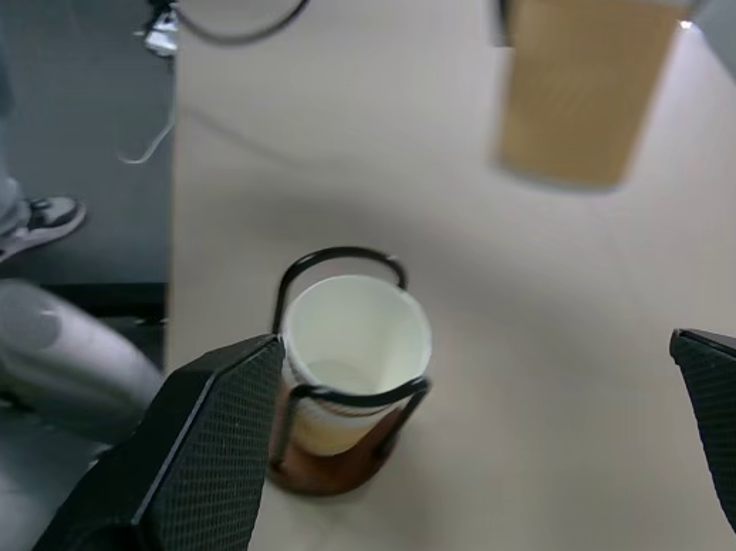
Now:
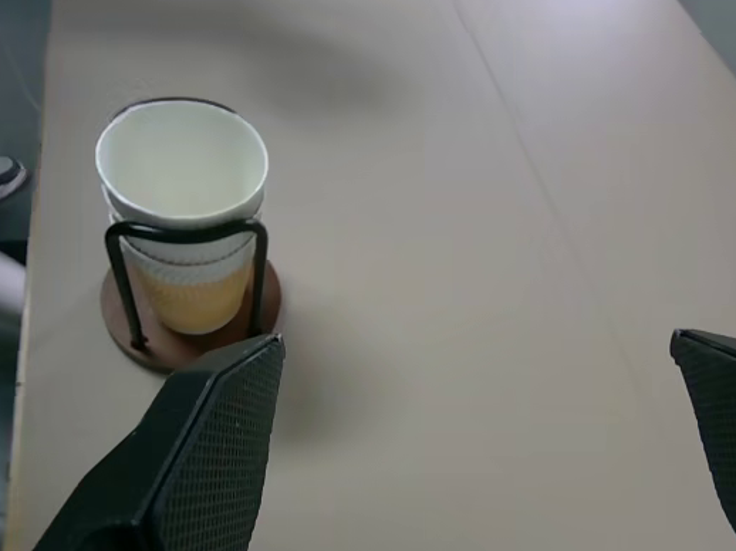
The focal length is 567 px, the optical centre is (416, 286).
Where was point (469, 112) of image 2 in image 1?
[551, 213]
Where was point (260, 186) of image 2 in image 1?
[423, 349]
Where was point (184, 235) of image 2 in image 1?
[359, 399]
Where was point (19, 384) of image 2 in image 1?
hidden
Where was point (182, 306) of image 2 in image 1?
[326, 439]
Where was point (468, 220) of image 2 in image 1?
[556, 327]
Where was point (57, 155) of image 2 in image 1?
[187, 265]
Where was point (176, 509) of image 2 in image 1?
on the gripper
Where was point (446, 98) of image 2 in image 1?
[530, 198]
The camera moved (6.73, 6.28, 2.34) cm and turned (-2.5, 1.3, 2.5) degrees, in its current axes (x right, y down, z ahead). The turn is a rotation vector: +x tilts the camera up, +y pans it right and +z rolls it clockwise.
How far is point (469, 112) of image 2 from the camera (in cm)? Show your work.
Match in image 1: (551, 213)
Lens distortion: small
Without the rotation = (551, 213) rotated by (2.5, -1.3, -2.5) degrees = (534, 183)
Parallax in y = 183 − 112 = 71 px
Pixels from centre = 183 − 286 = -103 px
Depth = (focal length × move down − pixels from centre × move ahead) ÷ parallax = (567 × 6.28 − (-103) × 2.34) ÷ 71 = (3560.76 − (-241.02)) ÷ 71 = 3801.78 ÷ 71 = 53.5 cm
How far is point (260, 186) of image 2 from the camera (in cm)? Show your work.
Match in image 1: (423, 349)
Lens distortion: small
Without the rotation = (423, 349) rotated by (2.5, -1.3, -2.5) degrees = (412, 324)
Parallax in x = 412 − 260 = 152 px
Pixels from centre = 412 − 416 = -4 px
Depth = (focal length × move right − pixels from centre × move ahead) ÷ parallax = (567 × 6.73 − (-4) × 2.34) ÷ 152 = (3815.91 − (-9.36)) ÷ 152 = 3825.27 ÷ 152 = 25.2 cm
